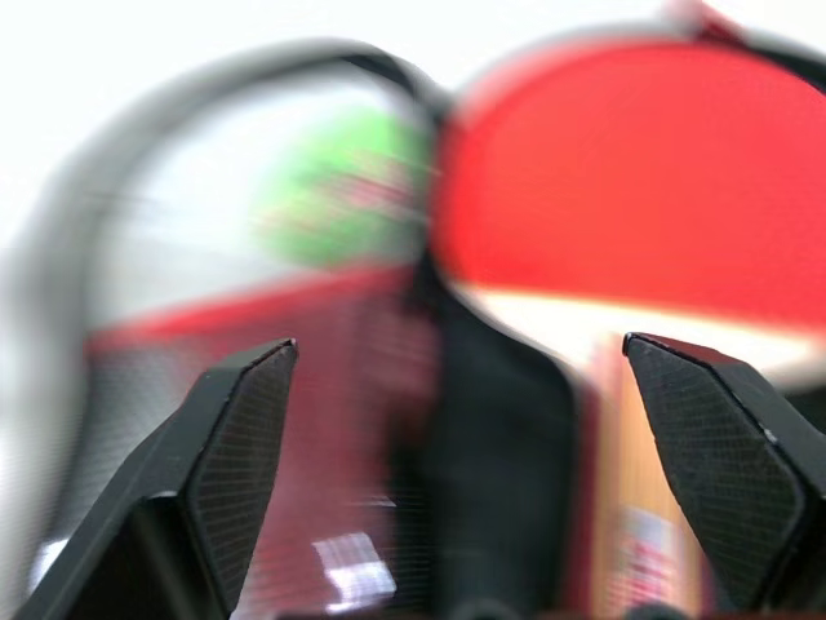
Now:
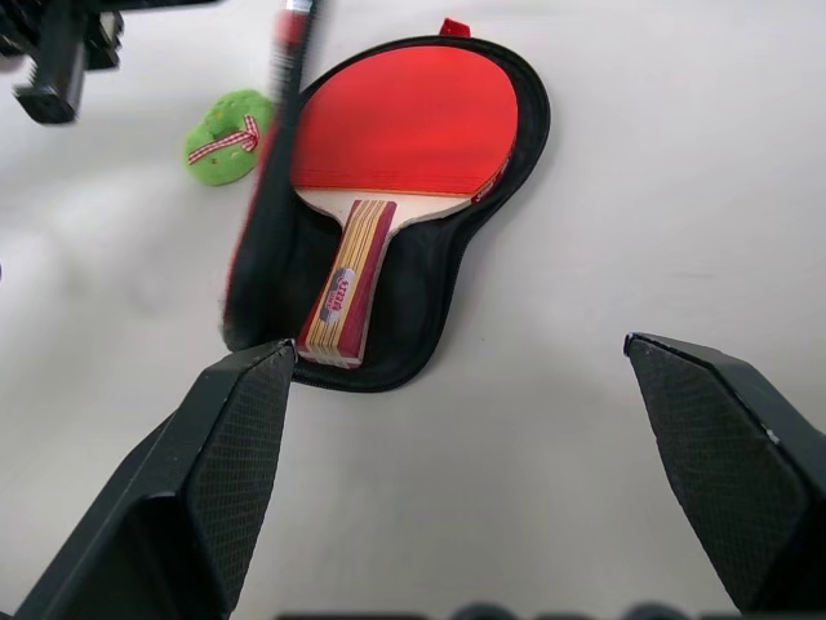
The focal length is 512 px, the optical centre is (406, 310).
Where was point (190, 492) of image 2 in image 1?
on the gripper
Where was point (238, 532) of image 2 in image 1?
on the gripper
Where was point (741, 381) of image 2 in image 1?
on the gripper
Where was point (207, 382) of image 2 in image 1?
on the gripper
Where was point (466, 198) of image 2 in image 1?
out of view
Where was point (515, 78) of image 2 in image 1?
out of view
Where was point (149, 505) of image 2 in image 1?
on the gripper
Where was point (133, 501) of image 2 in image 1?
on the gripper
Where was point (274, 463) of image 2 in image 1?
on the gripper
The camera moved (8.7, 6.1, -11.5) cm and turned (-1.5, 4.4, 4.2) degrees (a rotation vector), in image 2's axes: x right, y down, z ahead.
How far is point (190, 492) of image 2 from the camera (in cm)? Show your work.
Match in image 1: it moves with the camera, so can't triangulate
Depth by eye: about 5.9 cm
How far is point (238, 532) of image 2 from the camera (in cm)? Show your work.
Match in image 1: it moves with the camera, so can't triangulate
Depth by eye: about 7.2 cm
